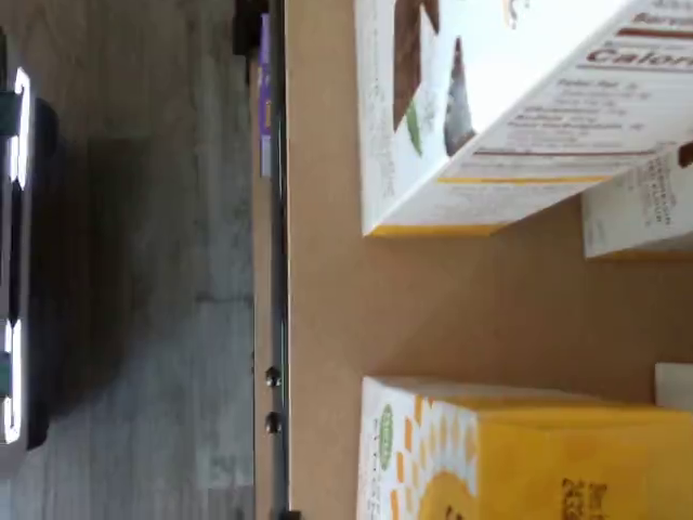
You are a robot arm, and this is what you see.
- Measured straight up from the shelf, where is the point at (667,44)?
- 170 mm.
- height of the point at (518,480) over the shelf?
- 133 mm.
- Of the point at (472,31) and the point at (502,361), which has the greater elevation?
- The point at (472,31).
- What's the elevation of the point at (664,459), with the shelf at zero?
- 134 mm.
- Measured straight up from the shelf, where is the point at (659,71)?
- 162 mm.
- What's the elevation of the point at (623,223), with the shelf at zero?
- 30 mm.
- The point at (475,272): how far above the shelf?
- 0 mm.
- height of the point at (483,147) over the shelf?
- 121 mm.
